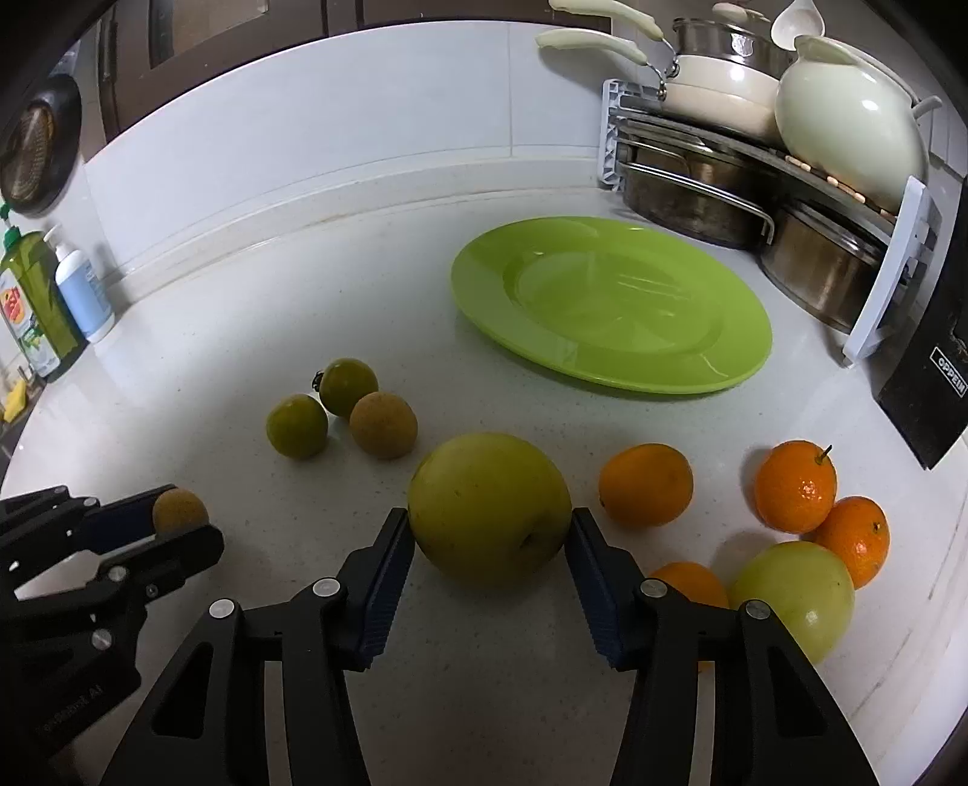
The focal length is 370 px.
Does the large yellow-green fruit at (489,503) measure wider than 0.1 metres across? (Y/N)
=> N.
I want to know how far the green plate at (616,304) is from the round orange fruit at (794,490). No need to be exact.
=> 0.16 metres.
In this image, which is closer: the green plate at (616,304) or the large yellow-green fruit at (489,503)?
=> The large yellow-green fruit.
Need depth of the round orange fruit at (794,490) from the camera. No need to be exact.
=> 0.11 metres.
